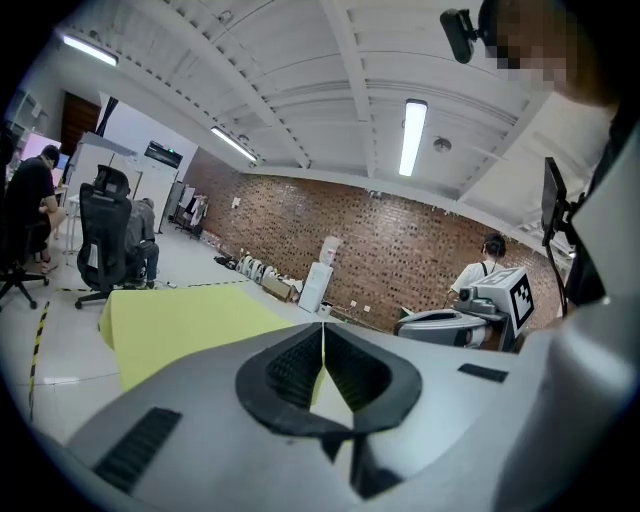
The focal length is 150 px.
3D dist the surface at (226, 239) to the surface at (269, 223)	1.5m
distant one of the surface at (384, 183), the surface at (269, 223)	the surface at (269, 223)
the surface at (357, 207) distance from viewpoint	2.7m
the surface at (260, 223) camera depth	3.4m
